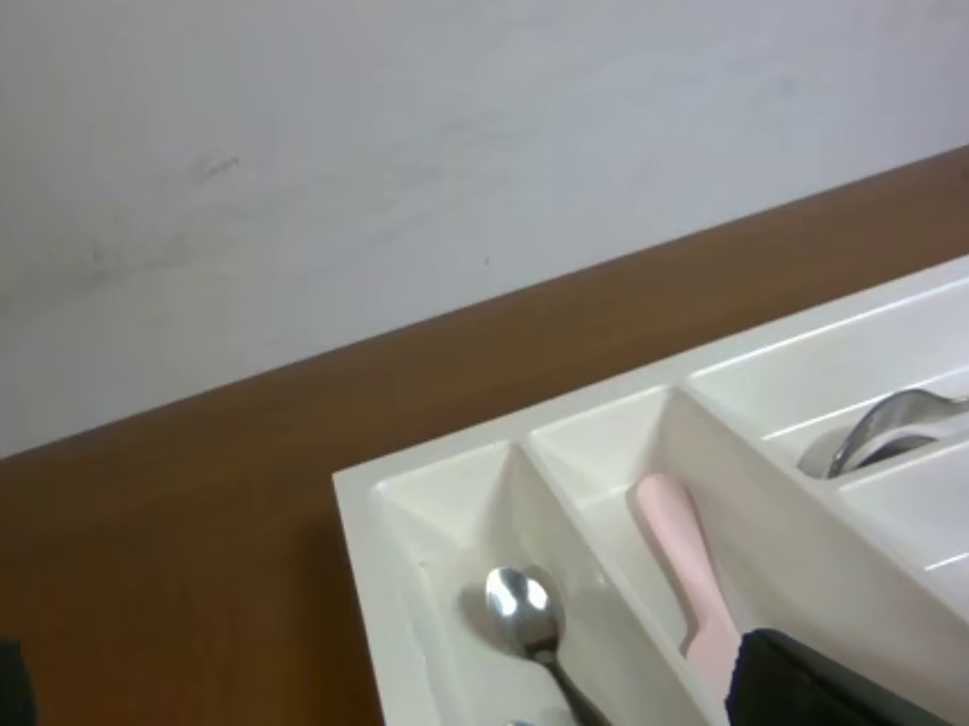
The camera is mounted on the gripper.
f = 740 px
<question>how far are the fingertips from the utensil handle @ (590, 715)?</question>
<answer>208 millimeters</answer>
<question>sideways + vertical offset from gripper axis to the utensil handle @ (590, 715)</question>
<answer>right: 76 millimeters, down: 149 millimeters</answer>
